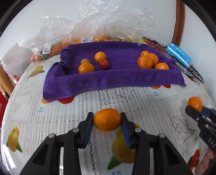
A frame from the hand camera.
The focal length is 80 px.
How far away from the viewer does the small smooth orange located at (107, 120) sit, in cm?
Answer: Estimated at 9.5 cm.
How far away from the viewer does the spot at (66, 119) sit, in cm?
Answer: Estimated at 11.9 cm.
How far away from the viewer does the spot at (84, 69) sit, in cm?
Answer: Estimated at 15.8 cm.
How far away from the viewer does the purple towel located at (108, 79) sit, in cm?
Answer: Estimated at 14.5 cm.
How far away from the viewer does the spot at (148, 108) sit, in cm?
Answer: Estimated at 13.6 cm.
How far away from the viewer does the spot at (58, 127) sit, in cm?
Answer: Estimated at 10.9 cm.
